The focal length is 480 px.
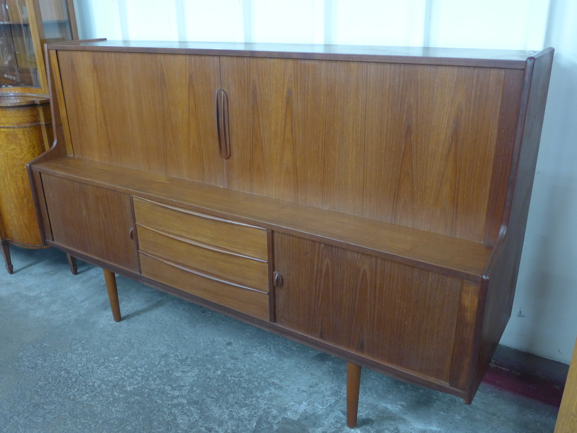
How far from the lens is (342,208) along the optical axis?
5.54ft

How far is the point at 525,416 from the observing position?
185cm

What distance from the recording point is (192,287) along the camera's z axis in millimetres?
1995

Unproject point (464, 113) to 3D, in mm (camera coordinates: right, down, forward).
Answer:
(491, -288, 1354)

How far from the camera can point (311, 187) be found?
174cm

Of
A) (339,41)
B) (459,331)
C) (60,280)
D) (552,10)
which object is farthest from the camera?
(60,280)

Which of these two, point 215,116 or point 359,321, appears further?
point 215,116

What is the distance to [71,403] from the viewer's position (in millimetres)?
1962

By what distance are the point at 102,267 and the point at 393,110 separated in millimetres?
1569

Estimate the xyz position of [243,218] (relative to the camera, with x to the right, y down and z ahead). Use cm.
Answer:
(-16, 1, 169)

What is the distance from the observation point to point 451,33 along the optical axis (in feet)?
6.05

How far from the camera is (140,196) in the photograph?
199 cm

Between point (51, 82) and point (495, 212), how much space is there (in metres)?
2.04

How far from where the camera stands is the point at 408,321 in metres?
1.46

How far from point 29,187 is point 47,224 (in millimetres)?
502

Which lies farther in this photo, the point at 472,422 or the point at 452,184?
the point at 472,422

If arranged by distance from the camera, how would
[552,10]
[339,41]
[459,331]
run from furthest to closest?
[339,41]
[552,10]
[459,331]

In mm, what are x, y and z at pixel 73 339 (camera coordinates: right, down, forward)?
(-1043, 597, 2357)

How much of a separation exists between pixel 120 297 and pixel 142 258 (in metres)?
0.73

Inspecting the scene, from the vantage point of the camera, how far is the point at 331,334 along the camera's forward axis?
1.66m

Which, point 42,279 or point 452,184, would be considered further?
point 42,279

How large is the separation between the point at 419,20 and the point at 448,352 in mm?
1233

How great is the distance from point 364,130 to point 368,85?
0.14 metres
